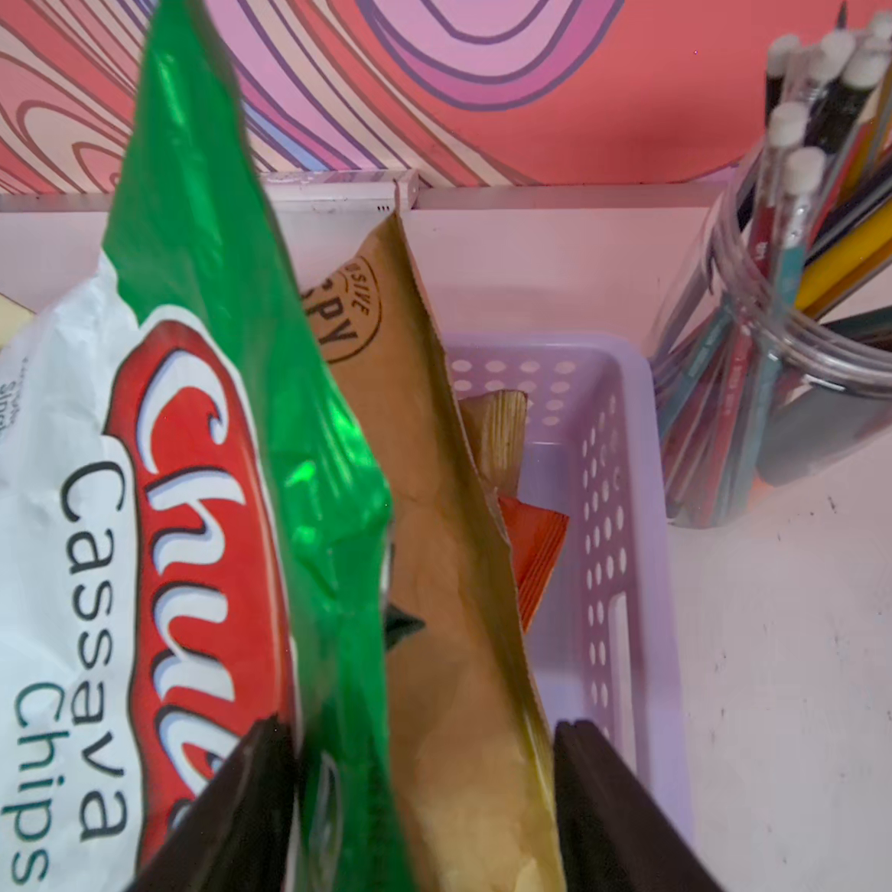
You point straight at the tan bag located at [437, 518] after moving 0.0 centimeters to the left and 0.6 centimeters up.
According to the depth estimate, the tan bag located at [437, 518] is 15.0 centimeters from the camera.
